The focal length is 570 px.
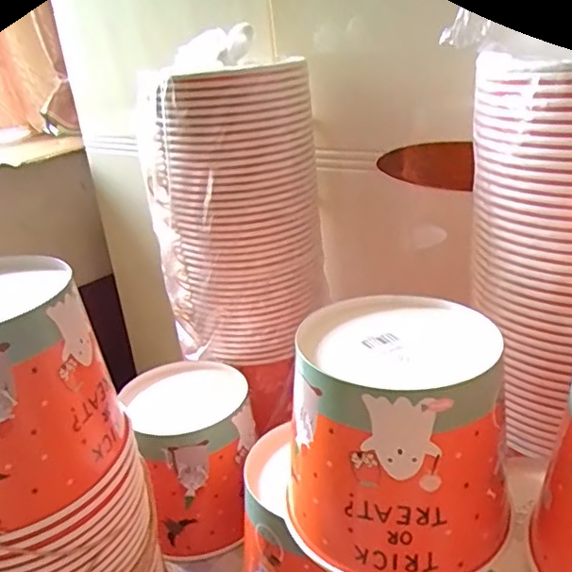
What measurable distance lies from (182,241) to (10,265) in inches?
7.66

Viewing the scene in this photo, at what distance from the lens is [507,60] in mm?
381

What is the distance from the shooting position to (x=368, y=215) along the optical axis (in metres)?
0.727

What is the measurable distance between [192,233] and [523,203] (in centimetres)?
32.7

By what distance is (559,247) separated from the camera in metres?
0.387

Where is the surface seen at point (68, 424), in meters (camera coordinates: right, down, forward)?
(-0.140, 0.089, 0.369)

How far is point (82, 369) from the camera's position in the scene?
379mm

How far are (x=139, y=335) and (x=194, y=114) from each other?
2.953 feet

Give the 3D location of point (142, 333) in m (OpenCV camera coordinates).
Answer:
(-0.343, 0.114, 1.363)

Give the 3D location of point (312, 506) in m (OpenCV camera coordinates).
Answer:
(0.017, 0.142, 0.369)

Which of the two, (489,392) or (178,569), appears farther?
(178,569)

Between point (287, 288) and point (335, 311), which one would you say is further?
point (287, 288)

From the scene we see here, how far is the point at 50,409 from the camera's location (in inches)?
14.06

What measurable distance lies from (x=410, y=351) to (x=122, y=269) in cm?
96.7

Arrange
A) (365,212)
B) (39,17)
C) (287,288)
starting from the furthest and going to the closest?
(39,17)
(365,212)
(287,288)

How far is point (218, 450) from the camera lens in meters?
0.534

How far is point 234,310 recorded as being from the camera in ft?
1.951

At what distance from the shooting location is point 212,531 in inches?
21.52

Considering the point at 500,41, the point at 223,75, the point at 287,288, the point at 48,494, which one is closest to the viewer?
the point at 48,494

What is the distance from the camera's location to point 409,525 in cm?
33.8

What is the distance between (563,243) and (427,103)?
0.661 meters

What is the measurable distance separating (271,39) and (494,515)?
0.570 metres

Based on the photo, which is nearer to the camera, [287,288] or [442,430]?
[442,430]
